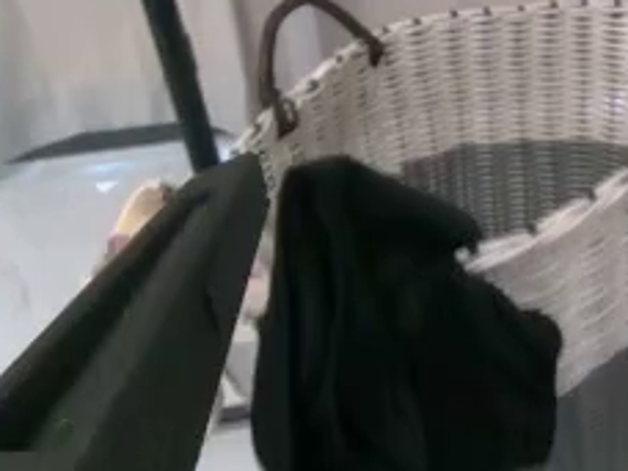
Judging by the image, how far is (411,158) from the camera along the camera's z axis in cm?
88.2

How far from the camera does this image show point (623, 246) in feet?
1.79

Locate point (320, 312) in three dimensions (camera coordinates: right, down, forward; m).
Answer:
(0.006, 0.039, 0.466)

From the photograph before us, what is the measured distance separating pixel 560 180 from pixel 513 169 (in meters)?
0.05

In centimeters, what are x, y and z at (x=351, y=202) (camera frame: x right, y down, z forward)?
(2.0, -1.7, 46.3)

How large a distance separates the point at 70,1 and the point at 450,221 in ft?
4.05

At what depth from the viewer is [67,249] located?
1426 mm

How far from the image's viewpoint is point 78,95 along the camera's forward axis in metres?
1.66

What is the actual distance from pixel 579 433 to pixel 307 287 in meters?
0.28

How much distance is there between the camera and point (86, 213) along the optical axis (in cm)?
149.5

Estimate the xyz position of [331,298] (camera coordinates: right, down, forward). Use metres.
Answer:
(0.011, 0.032, 0.466)

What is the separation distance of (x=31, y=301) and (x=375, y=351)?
3.106ft

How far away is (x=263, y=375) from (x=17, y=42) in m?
1.28

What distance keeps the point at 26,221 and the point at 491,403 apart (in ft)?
3.68

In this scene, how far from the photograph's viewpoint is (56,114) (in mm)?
1671

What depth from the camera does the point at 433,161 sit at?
89.3 cm

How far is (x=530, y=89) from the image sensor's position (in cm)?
87.1

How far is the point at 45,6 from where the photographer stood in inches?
62.44
